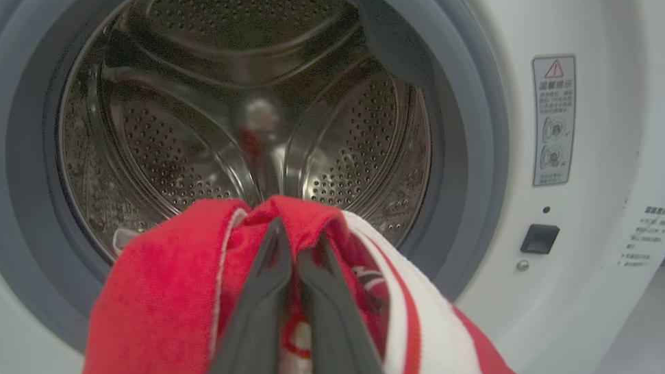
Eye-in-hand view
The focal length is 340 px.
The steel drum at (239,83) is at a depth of 505 mm.
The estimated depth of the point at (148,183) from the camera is 549 mm.
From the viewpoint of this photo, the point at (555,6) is 189 mm away.
